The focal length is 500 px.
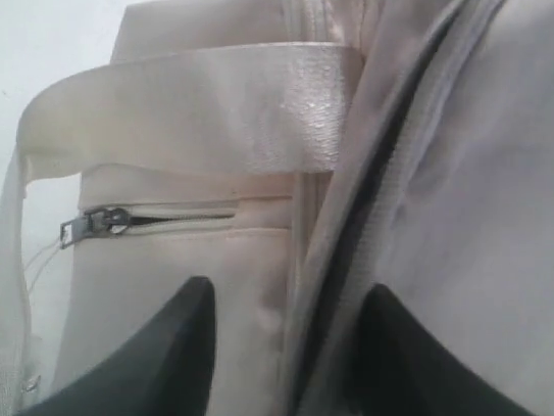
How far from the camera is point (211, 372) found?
116 mm

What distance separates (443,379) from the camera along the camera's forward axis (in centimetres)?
7.9

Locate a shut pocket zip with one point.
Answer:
(91, 226)

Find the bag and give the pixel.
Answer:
(219, 116)

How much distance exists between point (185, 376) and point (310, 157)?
0.060m

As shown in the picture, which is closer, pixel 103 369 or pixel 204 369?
pixel 103 369

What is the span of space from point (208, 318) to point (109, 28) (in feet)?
0.751

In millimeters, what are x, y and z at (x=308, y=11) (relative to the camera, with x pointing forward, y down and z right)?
(128, -51, 8)

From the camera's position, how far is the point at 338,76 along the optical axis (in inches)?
4.85

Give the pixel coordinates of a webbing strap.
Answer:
(189, 116)

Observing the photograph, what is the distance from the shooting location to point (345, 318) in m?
0.101

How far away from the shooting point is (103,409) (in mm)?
68

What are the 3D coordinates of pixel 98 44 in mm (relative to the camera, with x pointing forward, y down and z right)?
(277, -90, -98)

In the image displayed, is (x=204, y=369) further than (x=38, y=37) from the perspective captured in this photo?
No

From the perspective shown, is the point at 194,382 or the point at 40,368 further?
the point at 40,368

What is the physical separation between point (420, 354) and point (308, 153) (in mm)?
57

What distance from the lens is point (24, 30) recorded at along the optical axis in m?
0.262

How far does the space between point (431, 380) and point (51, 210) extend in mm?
213

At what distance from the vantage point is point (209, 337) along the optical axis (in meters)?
0.110

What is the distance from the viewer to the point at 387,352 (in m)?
0.093
